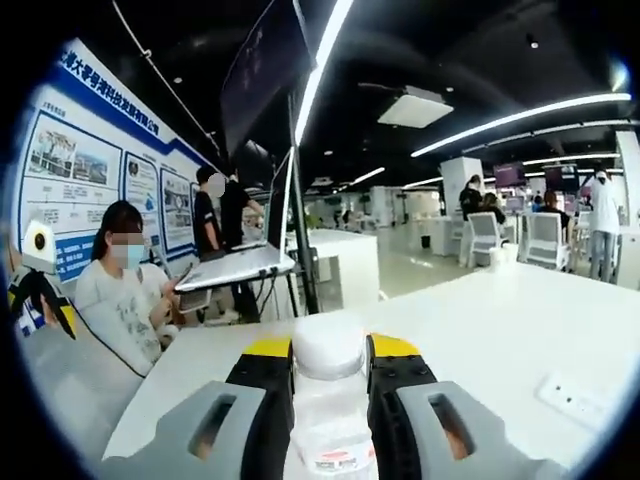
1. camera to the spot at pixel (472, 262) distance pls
2638 mm
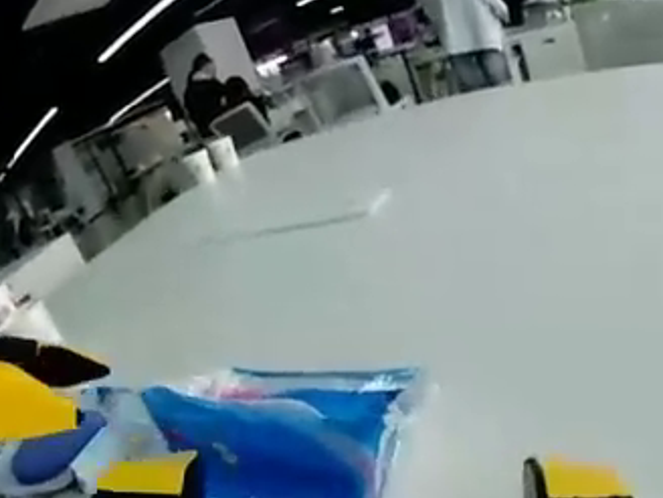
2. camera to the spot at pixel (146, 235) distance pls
816 mm
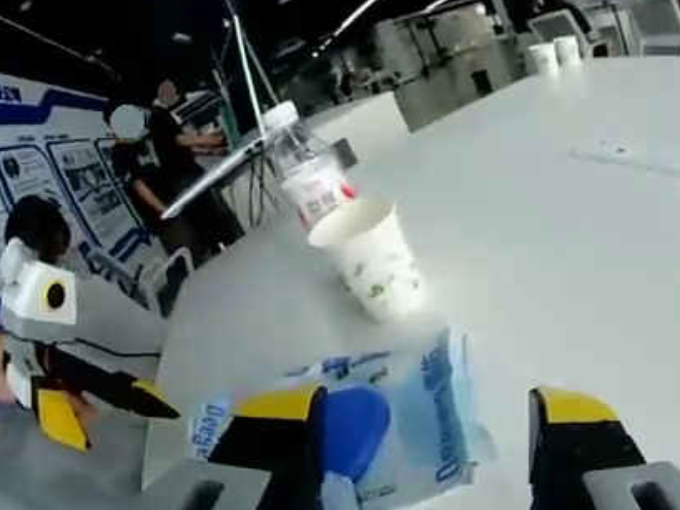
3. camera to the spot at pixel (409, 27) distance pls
4376 mm
